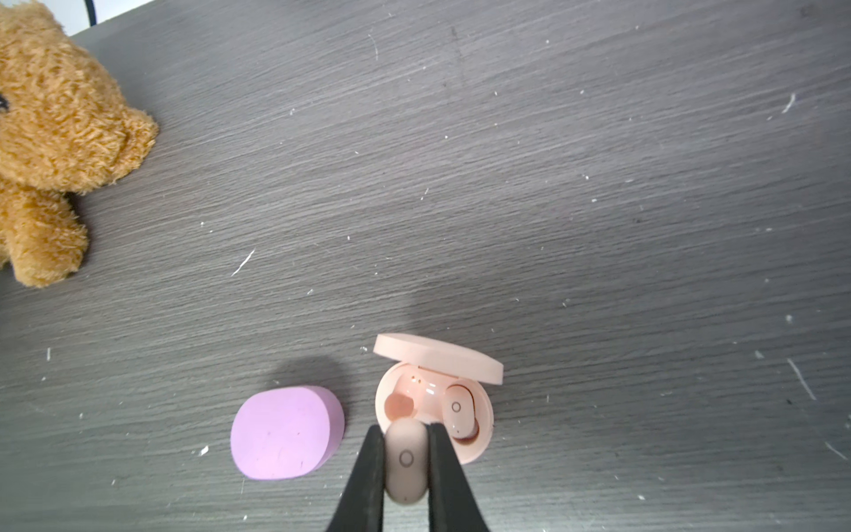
### What is the real-world size of the closed lilac case at 287,432 at its longest? Use centimetres.
6.1 cm or so.

### The peach charging case at 481,442 is how far from the socket at 399,404? Use centimetres.
Roughly 4.2 cm.

### What's the distance to the closed lilac case at 287,432 from the camera position? Use centimetres.
I'd estimate 15.3 cm.

